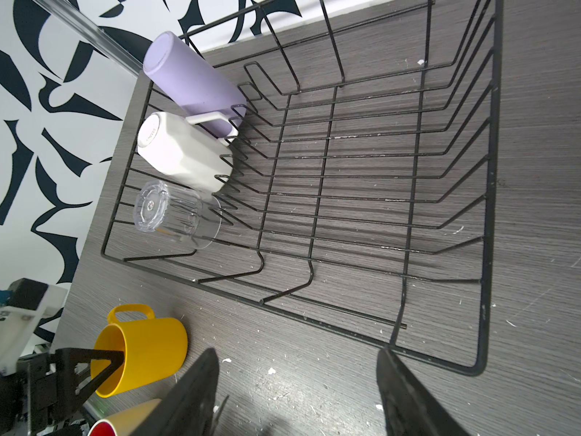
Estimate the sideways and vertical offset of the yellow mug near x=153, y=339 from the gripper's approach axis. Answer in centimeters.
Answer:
left 20.2 centimeters / down 19.4 centimeters
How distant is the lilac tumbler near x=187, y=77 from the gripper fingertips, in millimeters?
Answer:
344 millimeters
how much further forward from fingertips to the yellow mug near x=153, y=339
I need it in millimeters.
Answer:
163 millimeters
